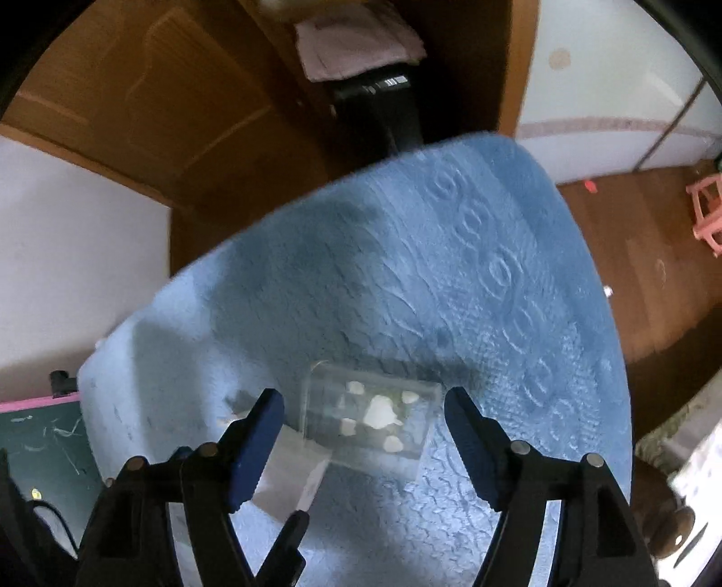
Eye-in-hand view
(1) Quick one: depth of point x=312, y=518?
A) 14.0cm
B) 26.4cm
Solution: A
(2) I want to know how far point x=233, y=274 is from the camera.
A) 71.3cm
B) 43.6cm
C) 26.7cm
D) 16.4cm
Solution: D
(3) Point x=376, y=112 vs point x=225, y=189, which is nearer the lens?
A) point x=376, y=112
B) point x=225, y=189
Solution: A
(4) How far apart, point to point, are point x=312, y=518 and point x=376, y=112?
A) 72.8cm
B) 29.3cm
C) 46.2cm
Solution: A
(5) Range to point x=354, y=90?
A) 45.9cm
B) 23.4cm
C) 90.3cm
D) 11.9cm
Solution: A
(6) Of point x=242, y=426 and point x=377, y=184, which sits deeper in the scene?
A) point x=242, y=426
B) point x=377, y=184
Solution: B
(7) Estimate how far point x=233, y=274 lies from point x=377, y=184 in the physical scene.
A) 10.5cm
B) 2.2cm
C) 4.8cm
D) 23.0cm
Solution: A
